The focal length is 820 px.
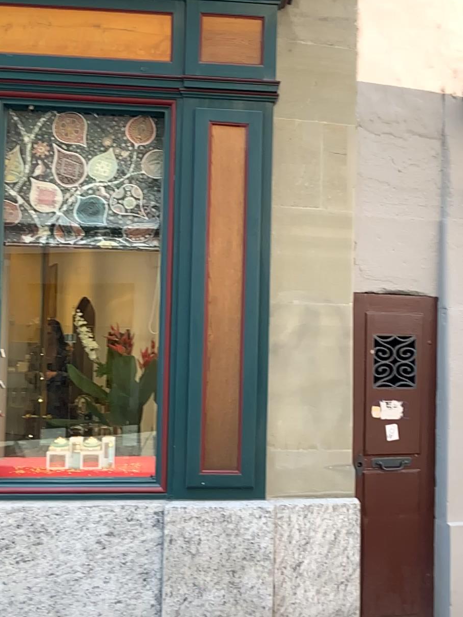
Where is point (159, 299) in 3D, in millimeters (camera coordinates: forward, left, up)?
(4374, 384, 46)

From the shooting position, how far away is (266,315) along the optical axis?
14.3 ft

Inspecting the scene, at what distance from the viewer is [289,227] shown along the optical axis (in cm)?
441

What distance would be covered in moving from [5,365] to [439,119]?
2.83 m

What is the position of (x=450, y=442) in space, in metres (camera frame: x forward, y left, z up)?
(4.57, -1.24, -0.75)

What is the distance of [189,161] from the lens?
4336mm

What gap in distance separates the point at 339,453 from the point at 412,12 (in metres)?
2.56

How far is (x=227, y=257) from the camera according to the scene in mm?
4307

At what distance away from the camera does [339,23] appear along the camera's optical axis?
457cm

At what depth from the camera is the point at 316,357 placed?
14.4ft

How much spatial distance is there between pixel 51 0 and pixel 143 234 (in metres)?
1.29

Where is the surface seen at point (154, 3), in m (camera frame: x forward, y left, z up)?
(4.34, 0.40, 1.60)

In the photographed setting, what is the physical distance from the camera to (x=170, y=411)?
14.1 ft

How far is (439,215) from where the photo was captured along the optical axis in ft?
15.3

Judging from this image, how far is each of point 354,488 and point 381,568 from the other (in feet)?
1.70

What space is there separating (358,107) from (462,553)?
8.43ft

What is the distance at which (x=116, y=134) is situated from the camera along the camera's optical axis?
449 centimetres

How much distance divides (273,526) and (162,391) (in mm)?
909
